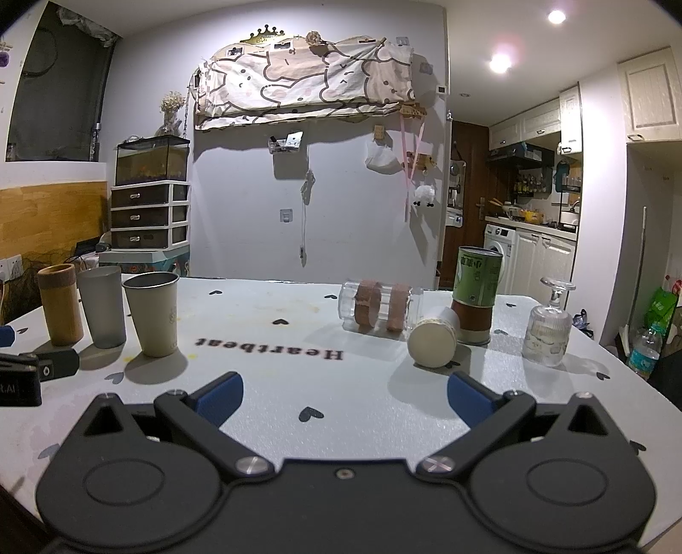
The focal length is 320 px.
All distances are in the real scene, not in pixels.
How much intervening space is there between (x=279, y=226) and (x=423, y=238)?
625 millimetres

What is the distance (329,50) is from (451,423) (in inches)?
56.16

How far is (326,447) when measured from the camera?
0.843ft

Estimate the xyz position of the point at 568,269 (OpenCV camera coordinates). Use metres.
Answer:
(1.460, -0.175, 1.735)

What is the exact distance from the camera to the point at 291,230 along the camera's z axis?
132.9 cm

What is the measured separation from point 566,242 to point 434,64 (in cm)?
144.7

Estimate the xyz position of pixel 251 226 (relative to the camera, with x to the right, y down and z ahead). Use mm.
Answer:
(-426, -305, 1323)

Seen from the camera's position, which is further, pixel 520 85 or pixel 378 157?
pixel 520 85

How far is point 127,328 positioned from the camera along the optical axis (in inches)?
17.36

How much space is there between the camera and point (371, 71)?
108.5cm

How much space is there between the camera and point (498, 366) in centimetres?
40.6

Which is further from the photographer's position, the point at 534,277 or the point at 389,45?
the point at 534,277

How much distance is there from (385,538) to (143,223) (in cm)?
140.3

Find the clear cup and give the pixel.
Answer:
(379, 307)

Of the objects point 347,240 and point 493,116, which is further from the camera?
point 493,116

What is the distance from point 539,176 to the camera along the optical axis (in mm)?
2677

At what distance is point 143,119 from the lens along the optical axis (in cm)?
115.1

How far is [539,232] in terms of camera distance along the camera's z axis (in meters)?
2.098

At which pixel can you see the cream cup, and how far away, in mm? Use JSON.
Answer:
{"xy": [434, 334], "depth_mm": 391}
